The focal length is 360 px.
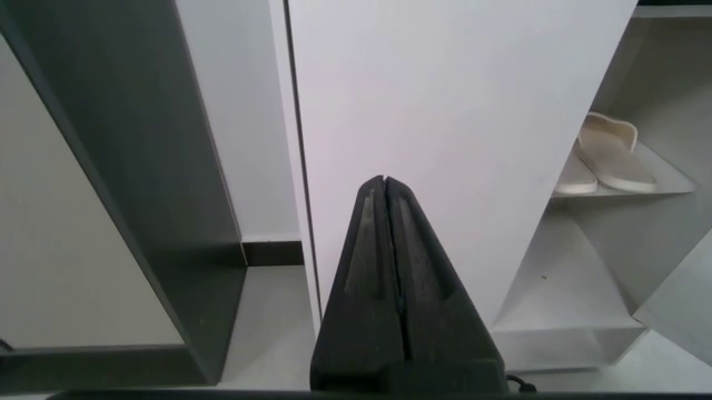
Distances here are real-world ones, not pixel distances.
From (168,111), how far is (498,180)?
0.415 metres

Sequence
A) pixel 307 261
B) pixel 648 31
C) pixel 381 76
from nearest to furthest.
pixel 381 76 < pixel 307 261 < pixel 648 31

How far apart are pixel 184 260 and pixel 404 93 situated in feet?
1.281

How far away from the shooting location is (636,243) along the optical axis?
55.5 centimetres

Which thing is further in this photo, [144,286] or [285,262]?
[285,262]

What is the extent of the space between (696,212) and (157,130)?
68.9 centimetres

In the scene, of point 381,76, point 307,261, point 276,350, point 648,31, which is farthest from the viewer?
point 276,350

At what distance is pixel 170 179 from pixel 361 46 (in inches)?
12.99

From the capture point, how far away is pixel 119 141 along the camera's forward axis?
369 millimetres

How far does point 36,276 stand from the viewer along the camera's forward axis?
1.383 feet

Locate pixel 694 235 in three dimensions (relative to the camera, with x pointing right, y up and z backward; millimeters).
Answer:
(438, -34, -461)

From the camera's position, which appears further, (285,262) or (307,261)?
(285,262)

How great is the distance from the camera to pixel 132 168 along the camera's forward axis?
0.392m

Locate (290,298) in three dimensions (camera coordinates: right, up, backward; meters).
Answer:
(-0.132, -0.189, -0.753)

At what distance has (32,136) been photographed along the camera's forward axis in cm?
30.8

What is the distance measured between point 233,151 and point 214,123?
0.058 m

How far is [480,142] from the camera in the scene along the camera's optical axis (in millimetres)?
332

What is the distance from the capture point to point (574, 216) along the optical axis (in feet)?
2.332

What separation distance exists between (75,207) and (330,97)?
28.2 centimetres

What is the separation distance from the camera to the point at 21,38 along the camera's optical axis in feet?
0.862

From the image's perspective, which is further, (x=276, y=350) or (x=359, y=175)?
(x=276, y=350)

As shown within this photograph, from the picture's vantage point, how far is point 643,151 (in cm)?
51.7

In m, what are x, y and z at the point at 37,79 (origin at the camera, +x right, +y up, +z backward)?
(-0.246, 0.100, -0.279)
